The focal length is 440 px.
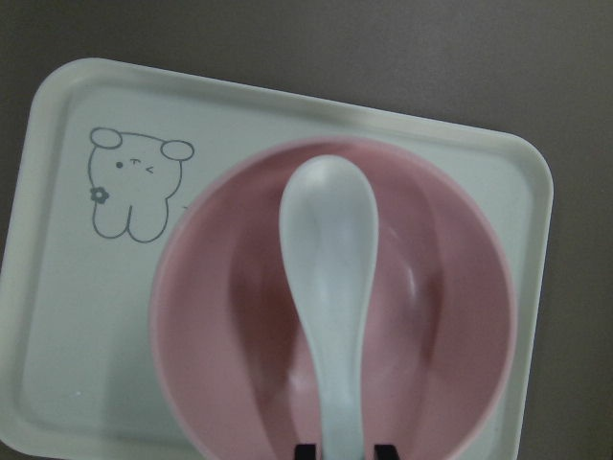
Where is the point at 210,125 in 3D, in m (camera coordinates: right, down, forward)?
(-0.056, -0.060, 0.256)

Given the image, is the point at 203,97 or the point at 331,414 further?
the point at 203,97

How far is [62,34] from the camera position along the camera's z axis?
252 mm

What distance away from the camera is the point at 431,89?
272 millimetres

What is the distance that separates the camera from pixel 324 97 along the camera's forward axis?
10.43 inches

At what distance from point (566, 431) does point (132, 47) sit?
351 mm

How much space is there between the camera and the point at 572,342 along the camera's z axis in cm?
27.9

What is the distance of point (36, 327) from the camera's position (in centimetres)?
24.2

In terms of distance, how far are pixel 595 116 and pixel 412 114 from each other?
4.80 inches

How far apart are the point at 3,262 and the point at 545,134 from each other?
1.069ft

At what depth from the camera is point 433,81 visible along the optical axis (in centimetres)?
27.2

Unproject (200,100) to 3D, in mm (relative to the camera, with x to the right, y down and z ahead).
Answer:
(-62, -74, 255)

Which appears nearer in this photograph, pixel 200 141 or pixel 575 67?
pixel 200 141

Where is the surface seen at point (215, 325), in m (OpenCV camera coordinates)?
(-0.044, 0.046, 0.210)

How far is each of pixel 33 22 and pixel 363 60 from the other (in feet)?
0.628

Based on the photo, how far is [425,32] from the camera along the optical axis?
0.273 meters

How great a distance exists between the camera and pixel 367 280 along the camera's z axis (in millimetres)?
175

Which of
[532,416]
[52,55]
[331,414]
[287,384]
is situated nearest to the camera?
[331,414]

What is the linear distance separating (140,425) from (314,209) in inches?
6.46

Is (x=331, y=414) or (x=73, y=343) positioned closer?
(x=331, y=414)

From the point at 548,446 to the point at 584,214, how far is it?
5.79 inches

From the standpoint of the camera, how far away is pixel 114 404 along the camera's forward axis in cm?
24.4

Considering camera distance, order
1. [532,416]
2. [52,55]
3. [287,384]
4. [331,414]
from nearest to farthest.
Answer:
[331,414], [287,384], [52,55], [532,416]
